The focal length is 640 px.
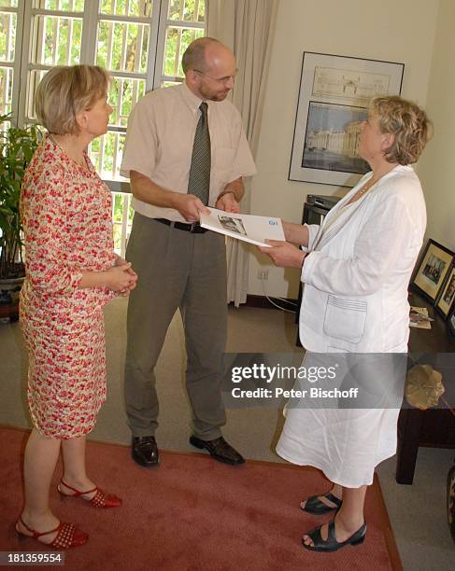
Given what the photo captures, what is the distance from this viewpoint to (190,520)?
7.85 feet

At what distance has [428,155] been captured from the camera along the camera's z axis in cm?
456

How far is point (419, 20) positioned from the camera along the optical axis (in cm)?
507

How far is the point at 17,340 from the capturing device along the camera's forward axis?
13.8 ft

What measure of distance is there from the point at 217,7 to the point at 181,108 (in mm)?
2869

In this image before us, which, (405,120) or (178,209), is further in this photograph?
(178,209)

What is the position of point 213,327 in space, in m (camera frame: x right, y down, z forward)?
(-0.06, 0.18, 2.76)

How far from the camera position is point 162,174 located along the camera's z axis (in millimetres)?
2609

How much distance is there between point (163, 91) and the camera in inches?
103

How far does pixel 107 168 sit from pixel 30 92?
93 cm

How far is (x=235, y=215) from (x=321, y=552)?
124cm

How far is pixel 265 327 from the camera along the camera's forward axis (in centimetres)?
503

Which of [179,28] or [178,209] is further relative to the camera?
[179,28]

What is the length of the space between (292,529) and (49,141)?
63.7 inches

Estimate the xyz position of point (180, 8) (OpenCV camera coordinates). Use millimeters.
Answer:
(-391, -2321, 5395)

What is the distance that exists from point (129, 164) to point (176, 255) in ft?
1.32

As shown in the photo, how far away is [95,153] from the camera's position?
577 centimetres

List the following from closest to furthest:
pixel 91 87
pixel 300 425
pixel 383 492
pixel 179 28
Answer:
1. pixel 91 87
2. pixel 300 425
3. pixel 383 492
4. pixel 179 28

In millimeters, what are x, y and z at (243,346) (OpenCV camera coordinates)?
(111, 428, 4508)

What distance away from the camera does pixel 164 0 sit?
5352 mm

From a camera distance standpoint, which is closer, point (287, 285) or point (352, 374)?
point (352, 374)

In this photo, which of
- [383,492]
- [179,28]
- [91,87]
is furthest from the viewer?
[179,28]

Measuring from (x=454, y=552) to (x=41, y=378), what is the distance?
5.33 ft
